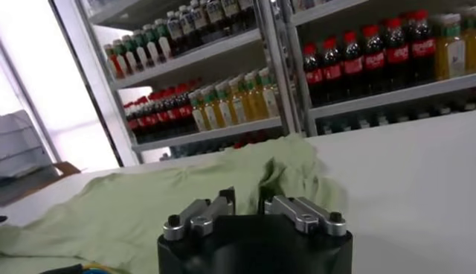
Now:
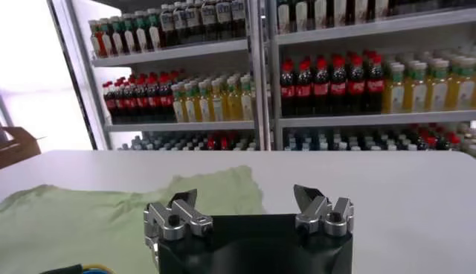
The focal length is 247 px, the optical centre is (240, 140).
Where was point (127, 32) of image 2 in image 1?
[139, 48]
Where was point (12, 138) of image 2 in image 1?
[61, 173]
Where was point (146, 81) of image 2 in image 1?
[164, 95]
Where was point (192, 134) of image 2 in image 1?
[217, 143]
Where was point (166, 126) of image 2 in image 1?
[189, 138]
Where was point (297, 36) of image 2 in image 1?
[316, 11]
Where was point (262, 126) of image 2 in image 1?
[292, 122]
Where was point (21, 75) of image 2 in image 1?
[62, 113]
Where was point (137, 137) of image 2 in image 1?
[164, 154]
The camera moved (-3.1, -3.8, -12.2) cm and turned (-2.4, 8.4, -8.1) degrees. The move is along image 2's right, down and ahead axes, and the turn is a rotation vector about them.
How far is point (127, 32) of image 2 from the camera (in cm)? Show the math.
Same point in image 1: (139, 48)
Lens distortion: small
Without the rotation = (139, 48) rotated by (2.4, -8.4, 8.1) degrees = (108, 12)
Parallax in y = 12 - 32 = -20 px
Pixels from centre = 12 - 140 = -128 px
Depth = (focal length × move down - pixels from centre × move ahead) / parallax = (247 × (-3.8) - (-128) × (-12.2)) / (-20) = (-938.6 - 1561.6) / (-20) = -2500.2 / (-20) = 125.0 cm
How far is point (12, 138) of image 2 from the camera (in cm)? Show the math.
Same point in image 1: (61, 173)
Lens distortion: small
Without the rotation = (61, 173) rotated by (2.4, -8.4, 8.1) degrees = (-3, 135)
Parallax in x = -3 - 12 = -15 px
Pixels from centre = -3 - 240 = -243 px
Depth = (focal length × move right - pixels from centre × move ahead) / parallax = (247 × (-3.1) - (-243) × (-12.2)) / (-15) = (-765.7 - 2964.6) / (-15) = -3730.3 / (-15) = 248.7 cm
